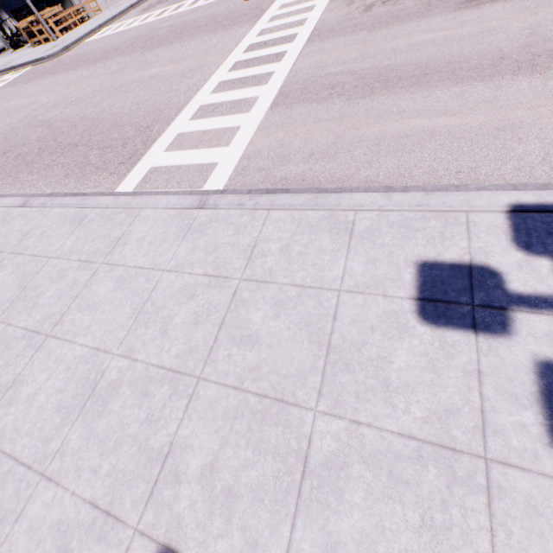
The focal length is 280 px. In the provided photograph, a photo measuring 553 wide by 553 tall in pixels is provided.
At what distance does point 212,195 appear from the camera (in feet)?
15.4

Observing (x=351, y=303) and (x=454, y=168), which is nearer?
(x=351, y=303)

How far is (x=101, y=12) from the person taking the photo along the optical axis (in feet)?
90.1

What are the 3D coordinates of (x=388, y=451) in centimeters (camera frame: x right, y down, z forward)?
(87, 136, 215)

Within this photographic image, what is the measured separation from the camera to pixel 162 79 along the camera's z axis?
403 inches

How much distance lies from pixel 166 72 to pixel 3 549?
13.3 meters

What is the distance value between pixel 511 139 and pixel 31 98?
20.4 m

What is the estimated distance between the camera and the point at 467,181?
382cm

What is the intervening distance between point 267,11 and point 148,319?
579 inches

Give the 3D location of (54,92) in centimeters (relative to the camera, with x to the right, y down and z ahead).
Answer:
(-1104, -911, 1372)

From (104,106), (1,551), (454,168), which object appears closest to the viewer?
(1,551)

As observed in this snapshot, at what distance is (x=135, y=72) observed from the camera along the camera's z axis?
469 inches

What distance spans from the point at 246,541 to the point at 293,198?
3775mm

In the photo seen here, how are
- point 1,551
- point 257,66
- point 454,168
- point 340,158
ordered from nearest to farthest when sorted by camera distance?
point 1,551 < point 454,168 < point 340,158 < point 257,66

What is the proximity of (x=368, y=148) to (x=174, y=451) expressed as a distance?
512cm

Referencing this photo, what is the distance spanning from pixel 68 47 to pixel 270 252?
28.5 m

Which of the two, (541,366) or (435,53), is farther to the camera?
(435,53)

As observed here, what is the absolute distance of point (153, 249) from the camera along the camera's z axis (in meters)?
4.31

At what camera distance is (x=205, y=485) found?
92.2 inches

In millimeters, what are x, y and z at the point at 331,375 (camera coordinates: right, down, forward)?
(512, 923, 2580)

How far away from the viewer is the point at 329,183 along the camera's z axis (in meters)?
4.53

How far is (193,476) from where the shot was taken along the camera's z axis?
2.40m

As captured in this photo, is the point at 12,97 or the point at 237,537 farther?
the point at 12,97
